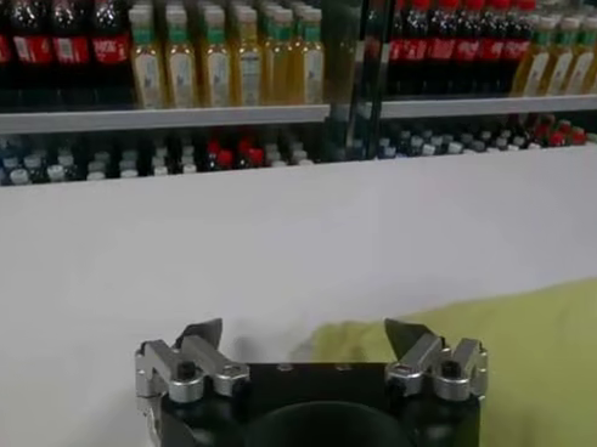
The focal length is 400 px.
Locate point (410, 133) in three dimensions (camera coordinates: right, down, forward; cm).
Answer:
(33.4, -27.1, 122.1)

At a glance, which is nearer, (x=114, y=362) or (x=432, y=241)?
(x=114, y=362)

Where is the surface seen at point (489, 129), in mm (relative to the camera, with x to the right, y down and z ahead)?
(622, -307, 1338)

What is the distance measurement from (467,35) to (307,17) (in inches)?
16.00

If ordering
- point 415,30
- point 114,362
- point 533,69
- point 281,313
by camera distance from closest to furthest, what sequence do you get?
point 114,362 < point 281,313 < point 415,30 < point 533,69

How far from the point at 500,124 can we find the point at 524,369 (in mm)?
1325

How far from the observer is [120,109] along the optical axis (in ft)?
2.695

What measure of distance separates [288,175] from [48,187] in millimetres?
237

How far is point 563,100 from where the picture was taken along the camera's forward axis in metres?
1.112

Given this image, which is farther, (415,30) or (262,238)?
(415,30)

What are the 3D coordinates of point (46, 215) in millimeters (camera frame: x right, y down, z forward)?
(-216, -7, 333)

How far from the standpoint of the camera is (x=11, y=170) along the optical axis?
0.897m

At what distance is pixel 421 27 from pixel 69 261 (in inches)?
37.03

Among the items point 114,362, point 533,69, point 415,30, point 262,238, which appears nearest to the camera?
point 114,362

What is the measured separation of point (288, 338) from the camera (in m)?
0.237

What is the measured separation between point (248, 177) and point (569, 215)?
315mm

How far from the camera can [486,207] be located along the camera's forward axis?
397 millimetres

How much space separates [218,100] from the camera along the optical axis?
2.903ft

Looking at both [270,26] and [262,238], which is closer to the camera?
[262,238]

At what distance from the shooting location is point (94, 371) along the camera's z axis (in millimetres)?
207

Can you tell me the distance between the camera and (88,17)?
756 mm

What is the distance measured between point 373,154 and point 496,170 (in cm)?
48.5

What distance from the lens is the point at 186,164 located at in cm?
97.4
